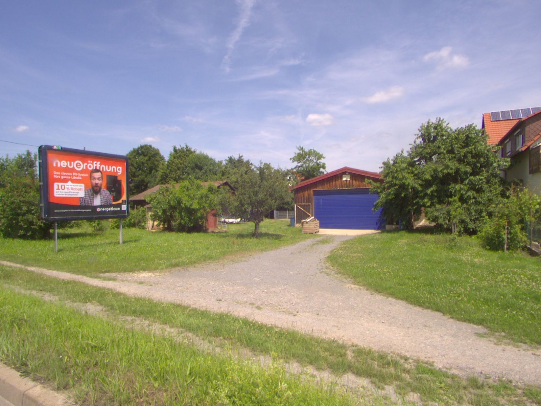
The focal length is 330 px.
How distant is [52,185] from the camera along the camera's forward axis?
12696 millimetres

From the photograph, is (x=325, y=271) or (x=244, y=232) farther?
(x=244, y=232)

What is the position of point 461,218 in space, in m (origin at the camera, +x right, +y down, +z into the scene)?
(10.33, 0.80, 18.34)

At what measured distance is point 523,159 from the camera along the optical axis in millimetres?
19524

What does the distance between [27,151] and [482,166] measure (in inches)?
1865

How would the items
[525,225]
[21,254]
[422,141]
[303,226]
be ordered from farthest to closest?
1. [303,226]
2. [422,141]
3. [525,225]
4. [21,254]

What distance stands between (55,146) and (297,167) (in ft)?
160

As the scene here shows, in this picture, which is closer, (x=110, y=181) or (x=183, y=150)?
(x=110, y=181)

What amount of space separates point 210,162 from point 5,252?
40912mm

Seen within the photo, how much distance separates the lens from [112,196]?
15.0 meters

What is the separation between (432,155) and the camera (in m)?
21.0

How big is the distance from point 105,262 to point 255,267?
4999 millimetres

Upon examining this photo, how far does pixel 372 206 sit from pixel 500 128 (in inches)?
645

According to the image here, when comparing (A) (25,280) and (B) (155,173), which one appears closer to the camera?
(A) (25,280)

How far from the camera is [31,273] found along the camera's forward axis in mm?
8698

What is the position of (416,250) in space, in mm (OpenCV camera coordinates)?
(5532, 1759, 12811)

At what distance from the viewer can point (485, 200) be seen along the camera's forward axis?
18.6 metres

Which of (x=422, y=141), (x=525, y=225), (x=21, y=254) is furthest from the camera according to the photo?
(x=422, y=141)

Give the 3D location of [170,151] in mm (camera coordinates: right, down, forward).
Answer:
(-16885, -8416, 55738)

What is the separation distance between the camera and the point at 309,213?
29.1m

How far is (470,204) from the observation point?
18398 millimetres

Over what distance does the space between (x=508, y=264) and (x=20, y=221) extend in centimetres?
2157

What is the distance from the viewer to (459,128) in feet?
67.9
